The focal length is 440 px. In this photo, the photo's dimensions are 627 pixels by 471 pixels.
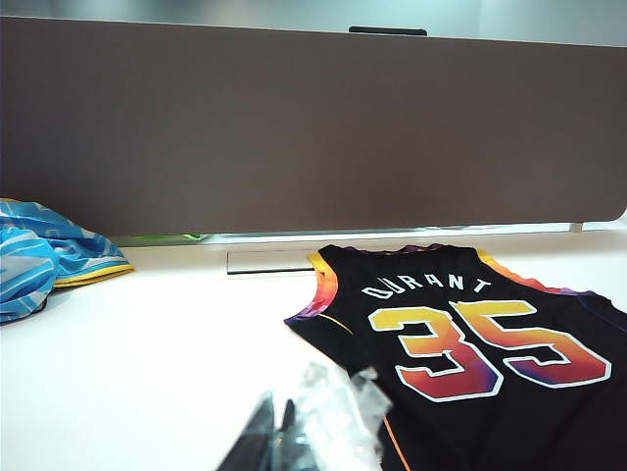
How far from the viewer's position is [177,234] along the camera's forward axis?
745mm

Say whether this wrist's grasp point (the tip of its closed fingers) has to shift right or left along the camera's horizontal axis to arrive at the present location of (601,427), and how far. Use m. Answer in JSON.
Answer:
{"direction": "right", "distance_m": 0.244}

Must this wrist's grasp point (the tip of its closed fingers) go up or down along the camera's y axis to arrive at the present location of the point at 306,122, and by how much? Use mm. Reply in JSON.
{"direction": "up", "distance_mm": 220}

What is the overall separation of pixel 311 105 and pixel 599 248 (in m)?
0.573

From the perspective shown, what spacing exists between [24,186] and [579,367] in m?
0.771

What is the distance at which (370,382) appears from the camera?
16.54 inches

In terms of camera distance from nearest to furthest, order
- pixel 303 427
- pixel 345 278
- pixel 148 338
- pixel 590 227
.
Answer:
pixel 303 427 < pixel 148 338 < pixel 345 278 < pixel 590 227

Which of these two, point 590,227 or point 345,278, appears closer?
point 345,278

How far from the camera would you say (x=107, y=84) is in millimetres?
640

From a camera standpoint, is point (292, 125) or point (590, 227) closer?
point (292, 125)

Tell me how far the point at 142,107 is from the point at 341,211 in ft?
1.163

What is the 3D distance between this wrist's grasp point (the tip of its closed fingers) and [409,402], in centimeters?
32.8

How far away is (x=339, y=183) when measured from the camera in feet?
2.494

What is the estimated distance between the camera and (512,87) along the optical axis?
75.0cm

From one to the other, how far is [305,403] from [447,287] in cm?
31.5

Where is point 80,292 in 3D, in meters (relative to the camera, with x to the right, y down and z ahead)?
(-0.314, 0.073, 0.583)

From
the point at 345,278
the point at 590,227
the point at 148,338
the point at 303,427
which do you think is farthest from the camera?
the point at 590,227

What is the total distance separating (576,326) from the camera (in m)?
0.532

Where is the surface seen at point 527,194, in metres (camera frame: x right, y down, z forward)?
(0.385, -0.078, 0.836)

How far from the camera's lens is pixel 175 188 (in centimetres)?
71.4

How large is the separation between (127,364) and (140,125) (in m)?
0.379

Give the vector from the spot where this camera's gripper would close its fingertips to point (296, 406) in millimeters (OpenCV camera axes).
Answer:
(-13, 110, 293)

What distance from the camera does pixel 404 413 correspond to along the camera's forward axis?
382mm

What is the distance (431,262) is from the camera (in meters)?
0.714

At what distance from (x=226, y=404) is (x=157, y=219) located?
0.425 metres

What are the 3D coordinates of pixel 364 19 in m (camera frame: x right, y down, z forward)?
(0.236, -1.190, 2.447)

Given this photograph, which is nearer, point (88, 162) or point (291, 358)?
point (291, 358)
